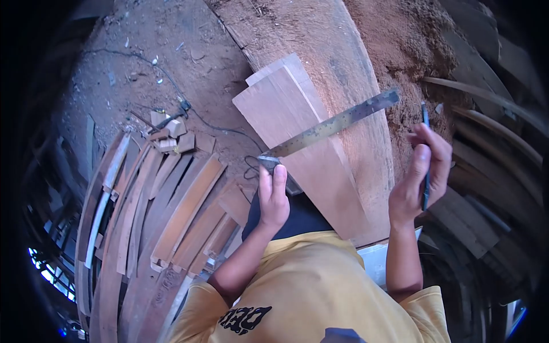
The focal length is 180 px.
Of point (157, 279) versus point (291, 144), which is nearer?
point (291, 144)

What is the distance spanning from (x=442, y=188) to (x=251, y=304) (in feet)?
1.00

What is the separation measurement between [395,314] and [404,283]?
0.13 m

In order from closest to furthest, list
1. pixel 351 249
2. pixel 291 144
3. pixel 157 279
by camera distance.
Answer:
pixel 291 144, pixel 351 249, pixel 157 279

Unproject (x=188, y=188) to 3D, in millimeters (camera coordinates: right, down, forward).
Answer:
(-668, 69, 1057)

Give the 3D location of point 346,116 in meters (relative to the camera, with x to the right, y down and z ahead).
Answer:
(0.087, -0.091, 0.241)

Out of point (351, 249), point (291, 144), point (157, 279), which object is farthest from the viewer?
point (157, 279)

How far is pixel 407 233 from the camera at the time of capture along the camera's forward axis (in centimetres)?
23.2

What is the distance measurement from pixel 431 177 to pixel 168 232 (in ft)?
4.16

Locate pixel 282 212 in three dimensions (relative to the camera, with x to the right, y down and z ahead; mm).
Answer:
(-10, 63, 320)

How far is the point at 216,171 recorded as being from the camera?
1170 mm

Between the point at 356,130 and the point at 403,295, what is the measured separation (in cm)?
39.0

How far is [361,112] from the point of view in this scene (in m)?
0.23

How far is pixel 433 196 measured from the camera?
0.548 ft

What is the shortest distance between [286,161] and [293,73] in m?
0.15

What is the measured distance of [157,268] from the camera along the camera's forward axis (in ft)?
2.64

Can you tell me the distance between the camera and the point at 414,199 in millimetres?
184

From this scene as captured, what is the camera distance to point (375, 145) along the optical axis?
1.149 ft

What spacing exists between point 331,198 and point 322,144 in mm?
133

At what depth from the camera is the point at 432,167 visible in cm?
16.5

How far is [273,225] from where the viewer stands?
1.080 ft
